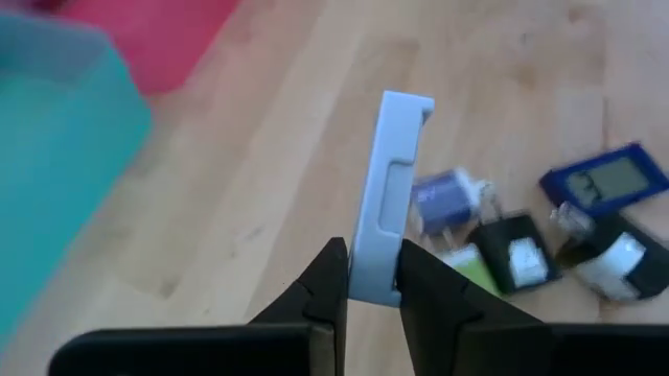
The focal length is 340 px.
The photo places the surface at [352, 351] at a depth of 18 centimetres.
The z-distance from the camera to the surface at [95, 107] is 21 centimetres.
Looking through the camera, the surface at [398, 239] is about 10 centimetres away.
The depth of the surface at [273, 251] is 21 centimetres.
